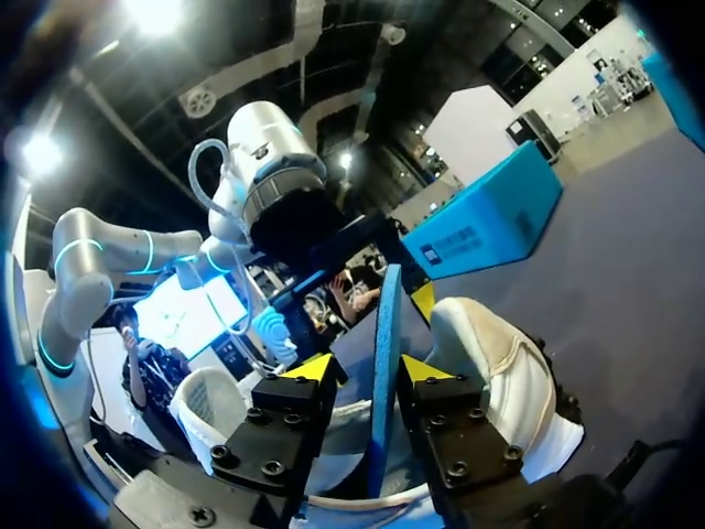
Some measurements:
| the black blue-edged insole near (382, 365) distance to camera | 0.3 feet |
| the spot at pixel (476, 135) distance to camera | 14.9 feet |
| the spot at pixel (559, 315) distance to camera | 0.6 feet |
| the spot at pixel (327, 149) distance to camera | 21.7 feet |
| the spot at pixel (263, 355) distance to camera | 13.0 feet |
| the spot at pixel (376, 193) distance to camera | 25.1 feet |
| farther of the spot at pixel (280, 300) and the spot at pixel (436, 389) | The spot at pixel (280, 300) |
